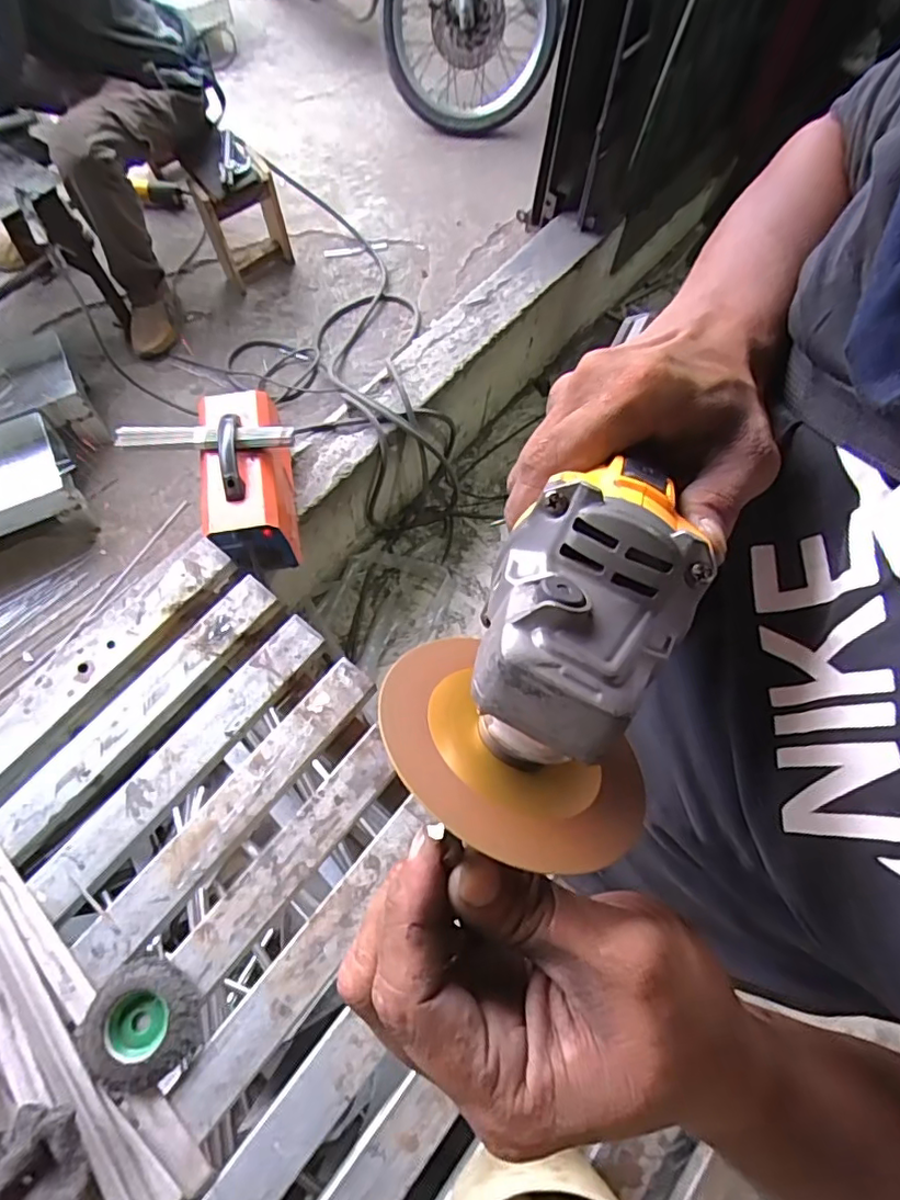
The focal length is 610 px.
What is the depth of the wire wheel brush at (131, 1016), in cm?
53.7
